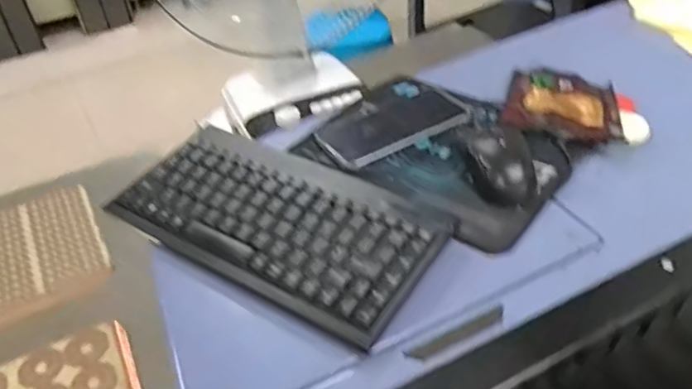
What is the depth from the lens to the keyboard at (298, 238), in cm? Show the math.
Edges: (157, 163), (409, 294)
Physical size across the line of sight ≈ 25.1 cm
Size in pixels = √((409 - 157)² + (294 - 163)²) = 284 px
Focal length ≈ 580 px
Distance = focal length × physical size / size in pixels = 580 × 25.1 / 284 = 51.3 cm
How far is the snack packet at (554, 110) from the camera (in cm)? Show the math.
Edges: (503, 107), (624, 135)
Physical size across the line of sight ≈ 13.8 cm
Size in pixels = √((624 - 503)² + (135 - 107)²) = 124 px
Distance = focal length × physical size / size in pixels = 580 × 13.8 / 124 = 64.5 cm
